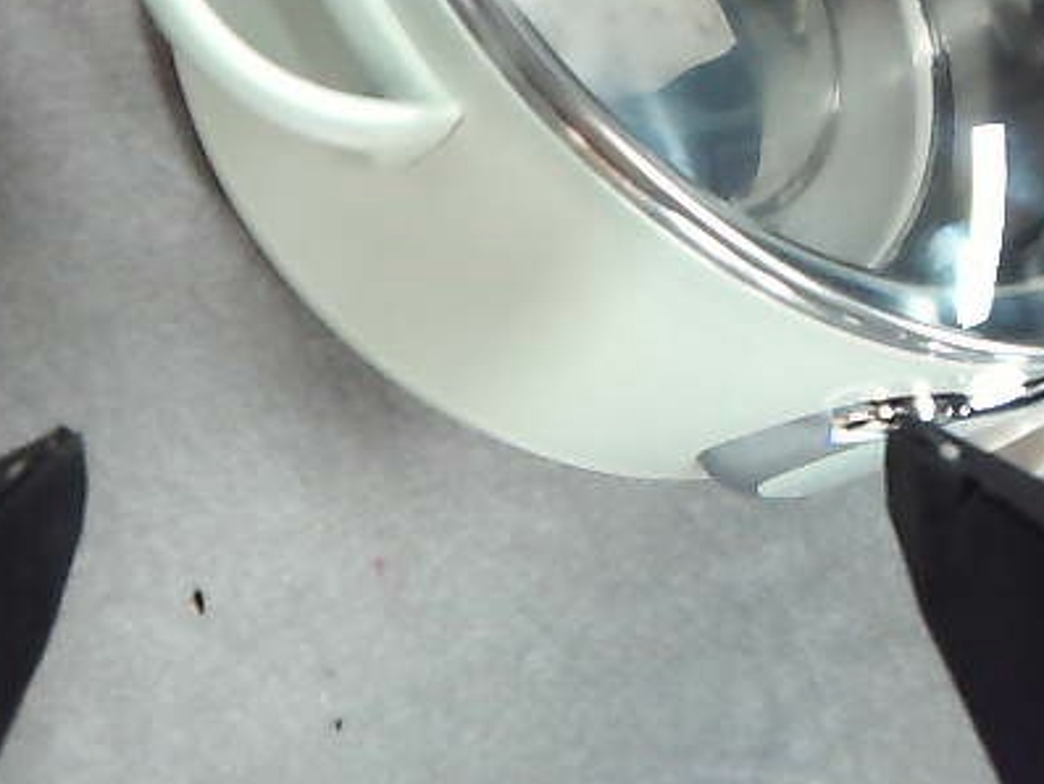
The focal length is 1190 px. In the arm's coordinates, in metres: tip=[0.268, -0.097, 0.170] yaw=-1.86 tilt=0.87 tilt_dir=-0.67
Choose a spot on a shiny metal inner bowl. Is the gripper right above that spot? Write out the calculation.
Shiny metal inner bowl: at (729, 32)
Where the gripper would land: (197, 619)
Offset right in the image ≈ 0.145 m
Offset up in the image ≈ 0.181 m
Image right, in the arm's axes = (cos(yaw), sin(yaw)) = (cos(-1.86), sin(-1.86)) = (-0.285, -0.958)
Image up, in the arm's axes = (-sin(yaw), cos(yaw)) = (0.958, -0.285)
Move = offset right × image right + offset up × image up = 0.145 × (-0.285, -0.958) + 0.181 × (0.958, -0.285) = (0.132, -0.190) m
Goal = tip + move = (0.268, -0.097) + (0.132, -0.190) = (0.400, -0.287) m
Distance to move = √(0.132² + (-0.190)²) = 0.231 m
Lined up (within 0.02 m)? 0.231 ≥ 0.02, so no
